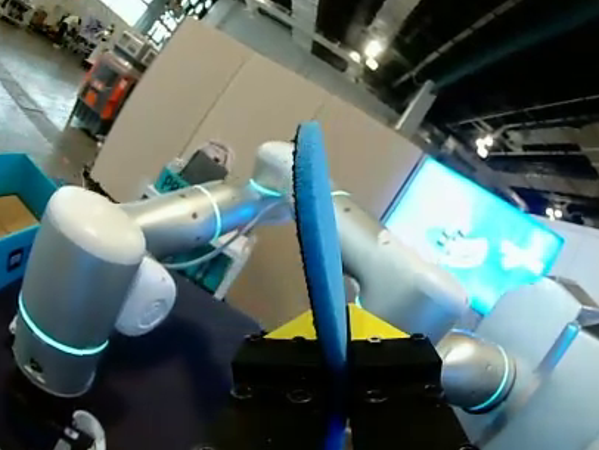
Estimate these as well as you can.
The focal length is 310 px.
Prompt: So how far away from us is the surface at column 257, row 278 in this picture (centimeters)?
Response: I'd estimate 229.5 cm.

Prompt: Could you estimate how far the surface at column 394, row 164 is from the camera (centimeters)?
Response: I'd say 208.2 cm.

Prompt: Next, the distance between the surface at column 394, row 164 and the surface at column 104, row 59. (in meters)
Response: About 4.043 m.

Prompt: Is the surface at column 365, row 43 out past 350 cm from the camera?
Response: yep

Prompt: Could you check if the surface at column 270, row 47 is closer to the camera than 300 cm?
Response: nope

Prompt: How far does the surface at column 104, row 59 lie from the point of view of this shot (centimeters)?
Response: Estimated at 325.2 cm.

